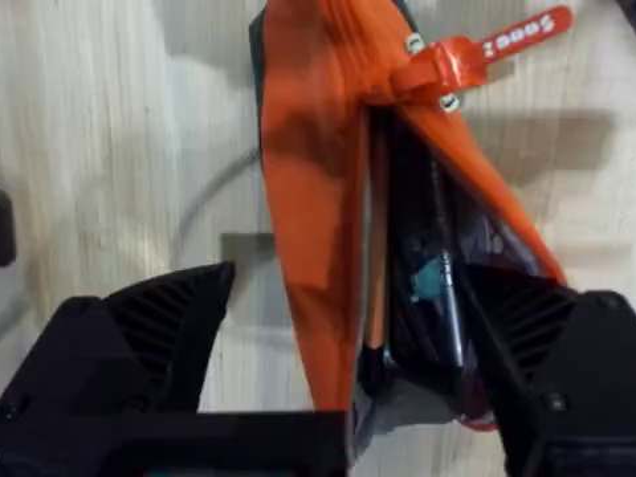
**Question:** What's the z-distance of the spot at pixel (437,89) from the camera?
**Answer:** around 7.1 in

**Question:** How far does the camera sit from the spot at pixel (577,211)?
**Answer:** around 9.9 in

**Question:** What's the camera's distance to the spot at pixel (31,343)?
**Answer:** around 13.3 in

